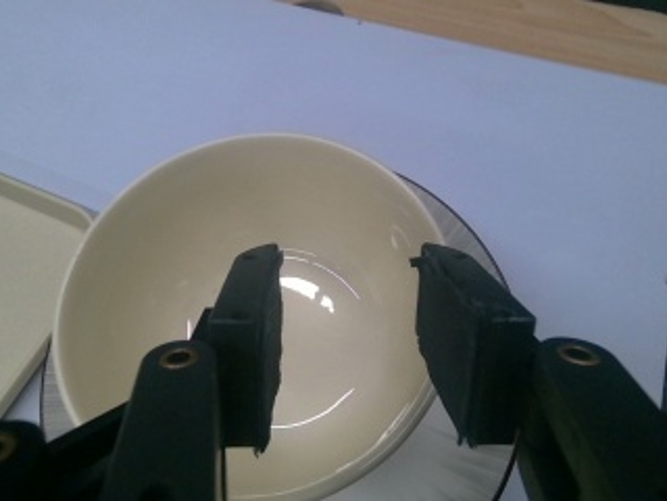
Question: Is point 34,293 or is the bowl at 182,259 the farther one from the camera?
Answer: Point 34,293.

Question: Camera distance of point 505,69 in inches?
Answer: I'd say 11.0 in.

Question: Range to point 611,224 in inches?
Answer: Somewhere near 9.0 in.

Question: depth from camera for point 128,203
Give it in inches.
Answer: About 6.0 in from the camera.

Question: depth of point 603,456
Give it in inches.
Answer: Point 603,456 sits about 2.0 in away.

